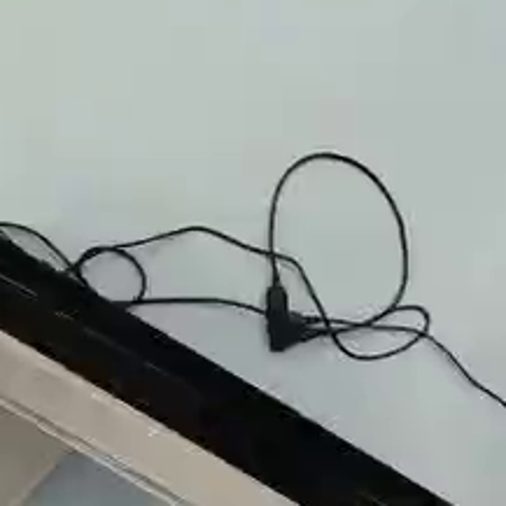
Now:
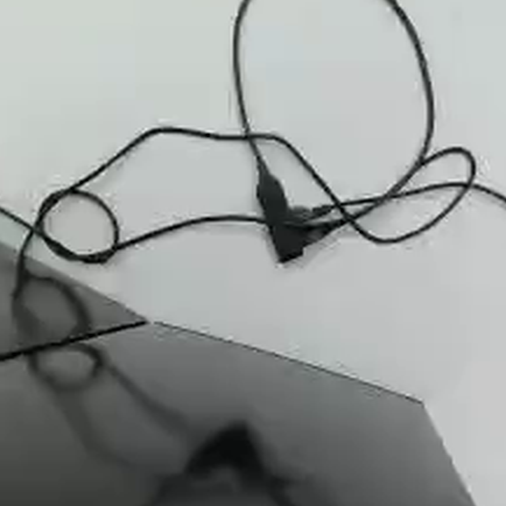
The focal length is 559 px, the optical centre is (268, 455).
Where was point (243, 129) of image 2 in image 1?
[268, 248]
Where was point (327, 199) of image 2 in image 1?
[318, 313]
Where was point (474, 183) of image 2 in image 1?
[428, 333]
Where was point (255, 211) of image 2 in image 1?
[261, 306]
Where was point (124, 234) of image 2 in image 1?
[150, 293]
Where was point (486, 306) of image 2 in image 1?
[420, 426]
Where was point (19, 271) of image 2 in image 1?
hidden
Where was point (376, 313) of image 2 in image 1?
[336, 410]
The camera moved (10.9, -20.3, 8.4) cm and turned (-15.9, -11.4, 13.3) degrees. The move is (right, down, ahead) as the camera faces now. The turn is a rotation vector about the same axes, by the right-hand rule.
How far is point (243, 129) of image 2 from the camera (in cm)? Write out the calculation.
Match in image 1: (268, 248)
Lens distortion: small
With the camera's turn undone = (268, 248) rotated by (15.9, 11.4, -13.3) degrees = (313, 35)
Parallax in y = 35 - 129 = -94 px
Pixels from centre = 35 - 455 = -420 px
Depth = (focal length · move down - pixels from centre · move ahead) / parallax = (559 · (-20.3) - (-420) · 8.4) / (-94) = (-11347.7 - (-3528)) / (-94) = -7819.7 / (-94) = 83.2 cm
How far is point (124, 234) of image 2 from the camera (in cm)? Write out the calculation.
Match in image 1: (150, 293)
Lens distortion: small
With the camera's turn undone = (150, 293) rotated by (15.9, 11.4, -13.3) degrees = (199, 137)
Parallax in y = 137 - 234 = -97 px
Pixels from centre = 137 - 455 = -318 px
Depth = (focal length · move down - pixels from centre · move ahead) / parallax = (559 · (-20.3) - (-318) · 8.4) / (-97) = (-11347.7 - (-2671.2)) / (-97) = -8676.5 / (-97) = 89.4 cm
